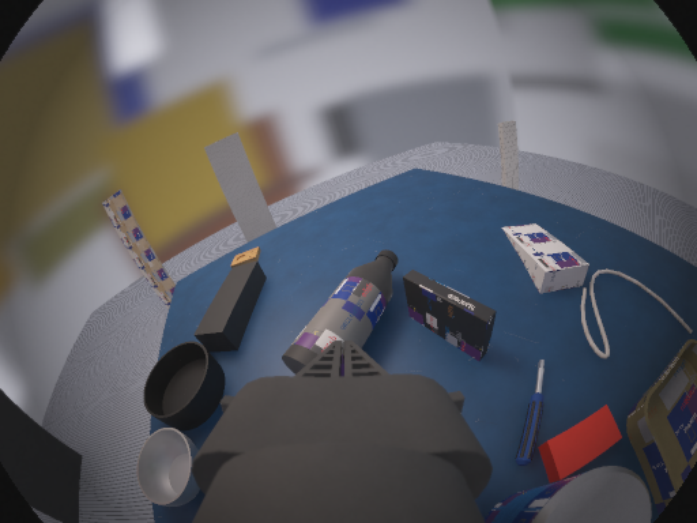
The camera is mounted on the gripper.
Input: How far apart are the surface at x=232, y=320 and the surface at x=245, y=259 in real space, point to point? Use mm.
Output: 235
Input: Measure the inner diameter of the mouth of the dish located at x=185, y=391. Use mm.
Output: 119
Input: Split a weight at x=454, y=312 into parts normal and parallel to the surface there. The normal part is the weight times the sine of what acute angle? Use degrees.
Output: 1
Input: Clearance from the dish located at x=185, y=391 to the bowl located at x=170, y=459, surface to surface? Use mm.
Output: 13
